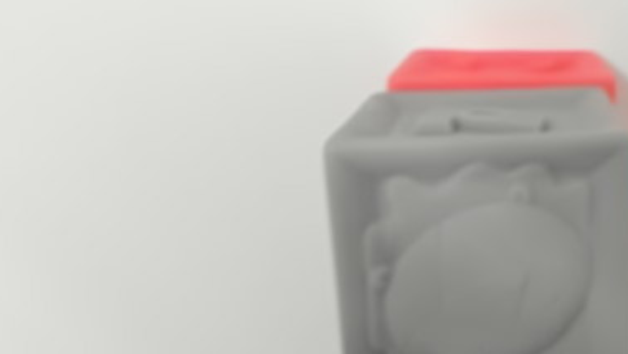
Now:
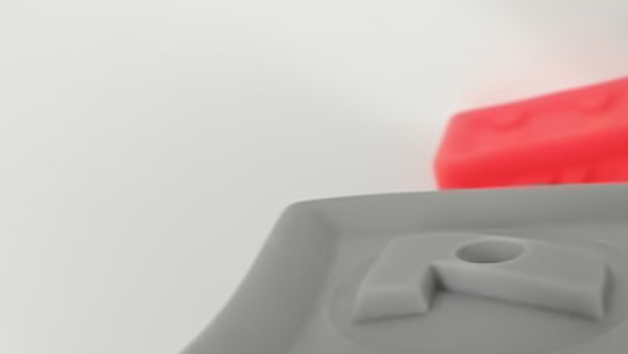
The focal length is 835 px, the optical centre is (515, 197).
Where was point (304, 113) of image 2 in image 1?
[278, 18]
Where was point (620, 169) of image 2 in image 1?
hidden
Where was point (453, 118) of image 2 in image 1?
[414, 52]
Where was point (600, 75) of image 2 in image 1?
[554, 44]
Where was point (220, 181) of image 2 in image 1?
[185, 64]
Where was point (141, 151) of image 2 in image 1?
[115, 19]
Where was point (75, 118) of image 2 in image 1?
out of view
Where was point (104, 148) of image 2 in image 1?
[81, 9]
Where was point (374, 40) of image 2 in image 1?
out of view
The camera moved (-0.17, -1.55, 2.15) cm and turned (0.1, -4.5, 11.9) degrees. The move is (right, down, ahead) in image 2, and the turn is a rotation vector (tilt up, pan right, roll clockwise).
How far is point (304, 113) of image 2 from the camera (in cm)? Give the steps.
Match in image 1: (278, 18)
Lens distortion: small
Corrected for the turn = (278, 18) rotated by (-0.1, 4.5, -11.9) degrees = (316, 68)
Shift in y = 68 - 113 = -45 px
Pixels from centre = 68 - 197 = -129 px
Depth = (focal length * move down - pixels from centre * move ahead) / shift = (835 * (-1.55) - (-129) * 2.15) / (-45) = (-1294.25 - (-277.35)) / (-45) = -1016.9 / (-45) = 22.6 cm
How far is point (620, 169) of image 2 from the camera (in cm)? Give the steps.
Match in image 1: hidden, so can't triangulate
Estimated depth: about 18.1 cm
